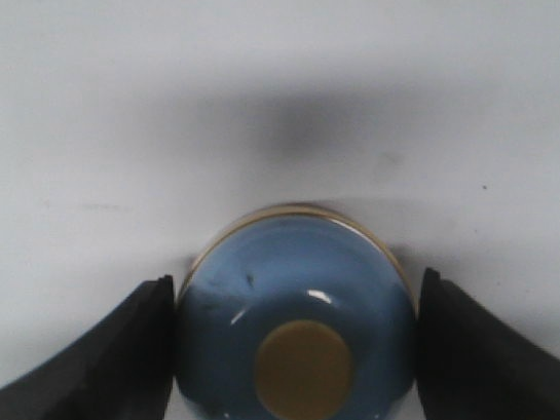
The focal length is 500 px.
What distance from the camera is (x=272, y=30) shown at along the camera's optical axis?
144 millimetres

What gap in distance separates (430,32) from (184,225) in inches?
3.58

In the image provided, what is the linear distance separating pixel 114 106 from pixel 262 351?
0.082 meters

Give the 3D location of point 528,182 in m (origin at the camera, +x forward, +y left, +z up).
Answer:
(0.149, -0.074, 0.008)

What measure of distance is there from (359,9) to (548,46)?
2.26 inches

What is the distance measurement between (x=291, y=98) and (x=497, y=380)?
9.3cm

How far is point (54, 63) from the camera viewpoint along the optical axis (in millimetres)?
142

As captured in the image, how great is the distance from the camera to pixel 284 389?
103mm

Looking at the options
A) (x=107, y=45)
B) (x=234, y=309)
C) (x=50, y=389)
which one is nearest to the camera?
(x=50, y=389)

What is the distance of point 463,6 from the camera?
0.146 meters

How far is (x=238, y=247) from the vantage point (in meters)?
0.110

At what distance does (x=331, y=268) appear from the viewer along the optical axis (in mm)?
106

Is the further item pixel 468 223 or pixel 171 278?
pixel 468 223

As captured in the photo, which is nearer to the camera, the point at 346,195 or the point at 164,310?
the point at 164,310

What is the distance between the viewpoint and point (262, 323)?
10.4cm

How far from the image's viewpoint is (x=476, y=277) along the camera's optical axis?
149 millimetres

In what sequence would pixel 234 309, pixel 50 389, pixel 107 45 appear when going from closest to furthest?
pixel 50 389, pixel 234 309, pixel 107 45

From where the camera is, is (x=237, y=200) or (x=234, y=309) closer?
(x=234, y=309)

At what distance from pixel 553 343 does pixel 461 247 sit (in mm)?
40

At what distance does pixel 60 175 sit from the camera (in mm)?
143

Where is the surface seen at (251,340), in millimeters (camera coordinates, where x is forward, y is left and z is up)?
(105, 6, -27)

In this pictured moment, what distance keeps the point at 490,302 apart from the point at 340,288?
0.223 ft

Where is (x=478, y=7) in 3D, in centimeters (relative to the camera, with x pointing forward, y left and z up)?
(14.6, -5.8, 5.9)
